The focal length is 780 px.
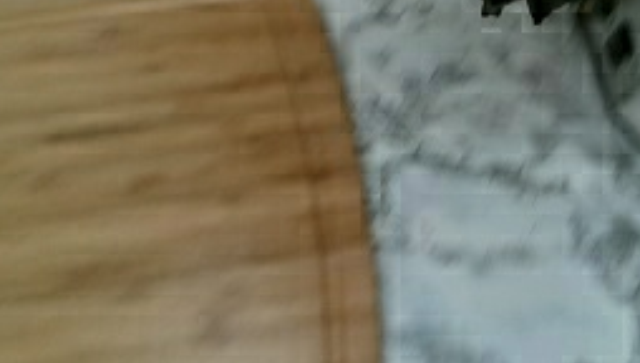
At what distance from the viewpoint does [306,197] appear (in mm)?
393

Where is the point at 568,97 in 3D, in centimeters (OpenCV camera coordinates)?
(13.8, -4.7, 42.1)

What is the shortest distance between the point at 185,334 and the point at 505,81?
214 millimetres

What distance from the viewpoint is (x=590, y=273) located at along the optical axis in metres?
0.401

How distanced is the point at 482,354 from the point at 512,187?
0.088 meters

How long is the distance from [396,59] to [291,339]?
16.1 cm

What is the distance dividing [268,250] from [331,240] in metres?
0.031

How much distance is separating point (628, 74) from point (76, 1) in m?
0.285

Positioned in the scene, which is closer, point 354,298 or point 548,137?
point 354,298

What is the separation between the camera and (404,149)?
0.416 m

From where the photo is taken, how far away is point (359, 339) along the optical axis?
37.8 centimetres

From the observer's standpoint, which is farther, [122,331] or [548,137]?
[548,137]

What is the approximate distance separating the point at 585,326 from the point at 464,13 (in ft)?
0.597

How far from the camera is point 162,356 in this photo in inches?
14.87

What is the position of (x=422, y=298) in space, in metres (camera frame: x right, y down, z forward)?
(0.052, 0.060, 0.399)

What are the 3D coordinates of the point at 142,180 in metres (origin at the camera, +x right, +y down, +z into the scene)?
(-0.088, -0.001, 0.396)

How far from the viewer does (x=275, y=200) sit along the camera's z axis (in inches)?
15.49

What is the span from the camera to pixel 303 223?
391mm

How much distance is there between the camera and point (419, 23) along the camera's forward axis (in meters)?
0.431

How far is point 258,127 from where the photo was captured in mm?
401
